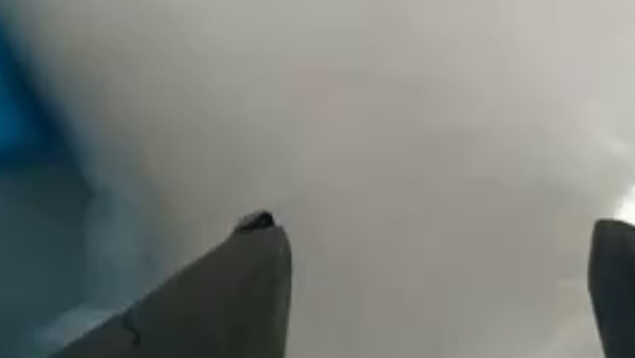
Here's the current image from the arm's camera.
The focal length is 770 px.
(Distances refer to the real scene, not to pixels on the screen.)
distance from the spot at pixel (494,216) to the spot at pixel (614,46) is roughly 5.8 cm
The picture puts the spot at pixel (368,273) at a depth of 21.7 cm.
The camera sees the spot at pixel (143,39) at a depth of 22.4 cm.
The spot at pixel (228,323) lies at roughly 7.8 cm from the camera.
